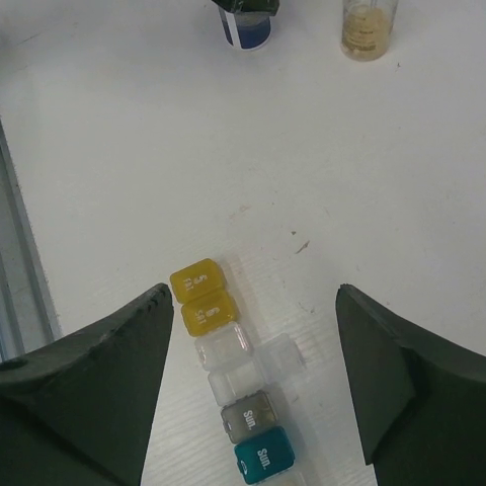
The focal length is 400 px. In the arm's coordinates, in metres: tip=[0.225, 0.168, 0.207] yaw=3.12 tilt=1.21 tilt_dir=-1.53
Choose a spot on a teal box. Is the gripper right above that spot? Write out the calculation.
Teal box: pixel (264, 456)
Where the gripper would land: (289, 340)
Offset right in the picture: about -0.017 m
Offset up in the picture: about -0.084 m
Picture right, in the arm's axes = (cos(yaw), sin(yaw)) = (cos(3.12), sin(3.12)) = (-1.000, 0.022)
Picture up, in the arm's axes = (-sin(yaw), cos(yaw)) = (-0.022, -1.000)
Move = offset right * picture right + offset up * picture up = -0.017 * (-1.000, 0.022) + (-0.084) * (-0.022, -1.000) = (0.019, 0.084) m
New position = tip + move = (0.225, 0.168) + (0.019, 0.084) = (0.244, 0.252) m
Distance to move = sqrt(0.019^2 + 0.084^2) = 0.086 m
Lined up (within 0.02 m)? 0.086 >= 0.02, so no
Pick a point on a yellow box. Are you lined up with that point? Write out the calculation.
Yellow box: pixel (209, 313)
Where the gripper would land: (289, 340)
Offset right in the picture: about -0.063 m
Offset up in the picture: about 0.020 m
Picture right, in the arm's axes = (cos(yaw), sin(yaw)) = (cos(3.12), sin(3.12)) = (-1.000, 0.022)
Picture up, in the arm's axes = (-sin(yaw), cos(yaw)) = (-0.022, -1.000)
Move = offset right * picture right + offset up * picture up = -0.063 * (-1.000, 0.022) + 0.020 * (-0.022, -1.000) = (0.063, -0.021) m
New position = tip + move = (0.225, 0.168) + (0.063, -0.021) = (0.288, 0.147) m
Distance to move = sqrt(0.063^2 + (-0.021)^2) = 0.066 m
Lined up (within 0.02 m)? 0.066 >= 0.02, so no
